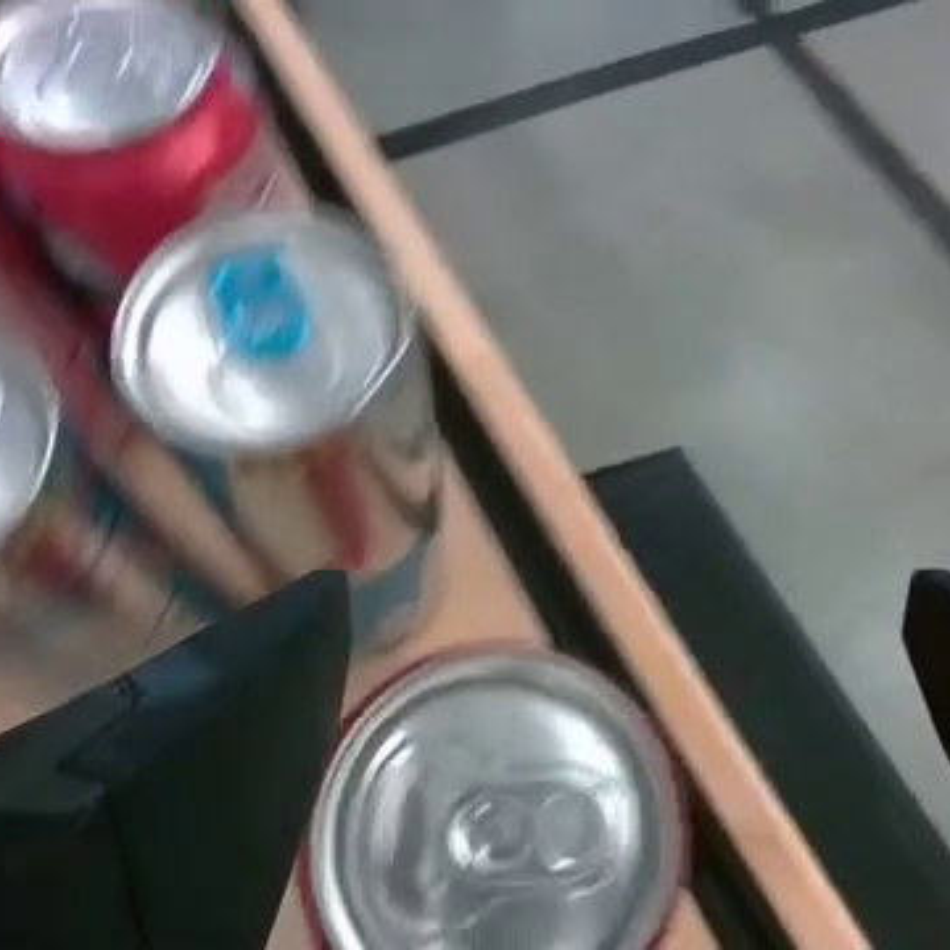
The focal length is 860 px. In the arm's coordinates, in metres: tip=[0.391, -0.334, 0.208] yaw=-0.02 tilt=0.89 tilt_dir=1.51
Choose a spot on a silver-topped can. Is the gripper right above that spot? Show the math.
Silver-topped can: at (497, 808)
Where the gripper would land: (624, 685)
Gap right in the image ≈ -0.020 m
Gap up in the image ≈ -0.019 m
Image right, in the arm's axes = (cos(yaw), sin(yaw)) = (cos(-0.02), sin(-0.02)) = (1.000, -0.020)
Image up, in the arm's axes = (-sin(yaw), cos(yaw)) = (0.020, 1.000)
Move = gap right · image right + gap up · image up = -0.020 · (1.000, -0.020) + (-0.019) · (0.020, 1.000) = (-0.020, -0.019) m
Target = tip + move = (0.391, -0.334) + (-0.020, -0.019) = (0.371, -0.353) m
Length of the move = √((-0.020)² + (-0.019)²) = 0.028 m
Lined up (within 0.02 m)? 0.028 ≥ 0.02, so no
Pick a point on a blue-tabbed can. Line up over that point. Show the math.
Blue-tabbed can: at (259, 333)
Where the gripper would land: (624, 685)
Gap right in the image ≈ -0.064 m
Gap up in the image ≈ 0.057 m
Image right, in the arm's axes = (cos(yaw), sin(yaw)) = (cos(-0.02), sin(-0.02)) = (1.000, -0.020)
Image up, in the arm's axes = (-sin(yaw), cos(yaw)) = (0.020, 1.000)
Move = gap right · image right + gap up · image up = -0.064 · (1.000, -0.020) + 0.057 · (0.020, 1.000) = (-0.063, 0.058) m
Target = tip + move = (0.391, -0.334) + (-0.063, 0.058) = (0.328, -0.276) m
Length of the move = √((-0.063)² + 0.058²) = 0.086 m
Already lined up (within 0.02 m)? 0.086 ≥ 0.02, so no
